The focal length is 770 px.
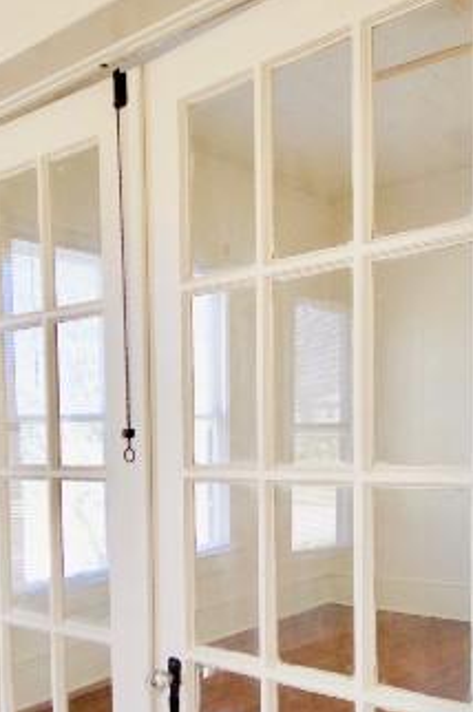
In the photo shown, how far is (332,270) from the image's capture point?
1354 mm

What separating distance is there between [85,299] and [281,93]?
0.60 metres

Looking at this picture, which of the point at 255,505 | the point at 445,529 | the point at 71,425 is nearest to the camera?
the point at 445,529

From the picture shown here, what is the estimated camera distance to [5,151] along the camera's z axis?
1916mm

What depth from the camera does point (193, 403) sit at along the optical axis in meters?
1.54

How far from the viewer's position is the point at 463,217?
1.23 metres

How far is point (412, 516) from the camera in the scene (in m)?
1.24

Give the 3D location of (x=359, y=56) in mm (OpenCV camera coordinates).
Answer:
(191, -463, 1342)

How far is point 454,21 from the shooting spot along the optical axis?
4.20 ft

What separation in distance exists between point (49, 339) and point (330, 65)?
2.74 feet

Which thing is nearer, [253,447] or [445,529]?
[445,529]

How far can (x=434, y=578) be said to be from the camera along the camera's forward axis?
121 cm

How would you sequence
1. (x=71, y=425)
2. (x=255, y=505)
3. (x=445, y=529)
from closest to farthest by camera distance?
(x=445, y=529) → (x=255, y=505) → (x=71, y=425)

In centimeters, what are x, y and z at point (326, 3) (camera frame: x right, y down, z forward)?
(14, -56, 139)

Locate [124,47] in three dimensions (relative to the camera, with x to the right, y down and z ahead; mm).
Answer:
(-225, -588, 1626)

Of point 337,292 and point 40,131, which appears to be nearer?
point 337,292

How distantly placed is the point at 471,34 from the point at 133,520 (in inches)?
40.6

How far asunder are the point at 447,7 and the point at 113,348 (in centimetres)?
85

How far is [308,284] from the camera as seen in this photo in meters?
1.39

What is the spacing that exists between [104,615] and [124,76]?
45.3 inches

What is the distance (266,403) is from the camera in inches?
55.2

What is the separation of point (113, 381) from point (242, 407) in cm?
33

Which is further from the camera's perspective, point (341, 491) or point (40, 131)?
point (40, 131)
